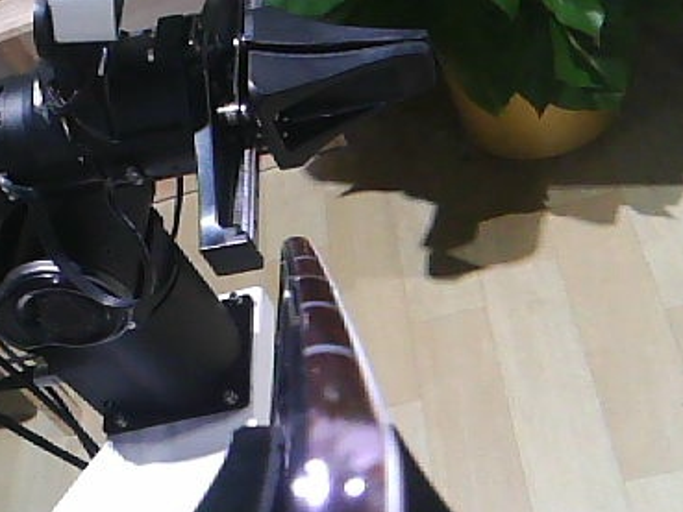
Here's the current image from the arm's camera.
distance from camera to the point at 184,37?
Approximately 35.5 centimeters
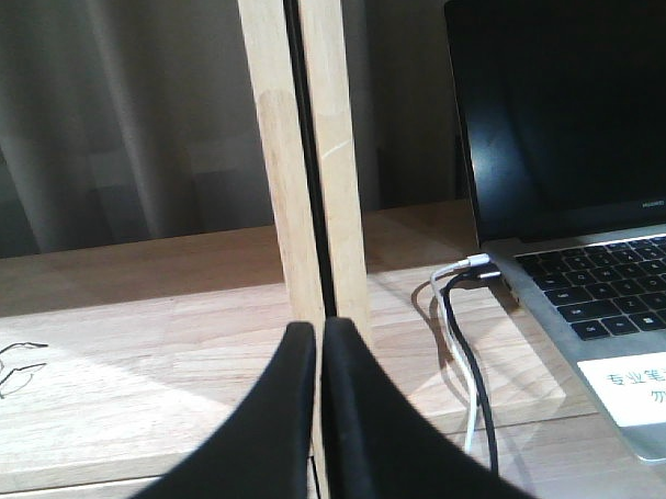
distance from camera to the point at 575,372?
Approximately 33.4 centimeters
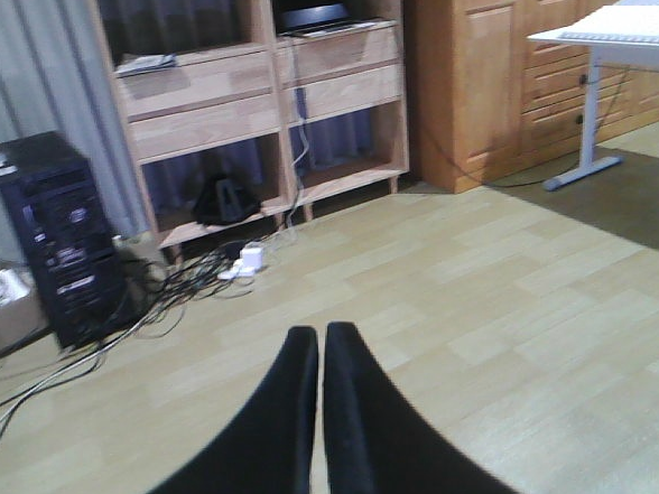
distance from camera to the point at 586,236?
Approximately 200.2 centimeters
